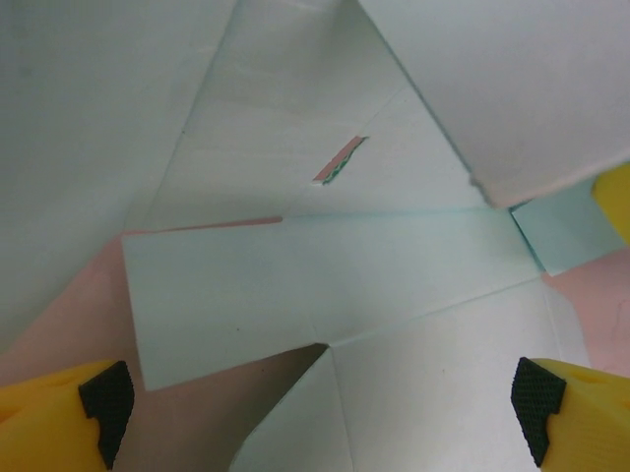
From where the picture was taken, the spot at pixel column 279, row 63 is about 73 mm away.
Between the spot at pixel column 485, row 335 and the spot at pixel column 122, row 144, the nearer to the camera turns out to be the spot at pixel column 122, row 144.
Comparing the spot at pixel column 8, row 346 with the spot at pixel column 104, row 80, the object at greater depth is the spot at pixel column 8, row 346.
From where the picture was taken, the spot at pixel column 255, row 53 is about 70 mm away.
The vector from the spot at pixel column 255, row 53 to the spot at pixel column 122, row 144 has a length of 32 mm.
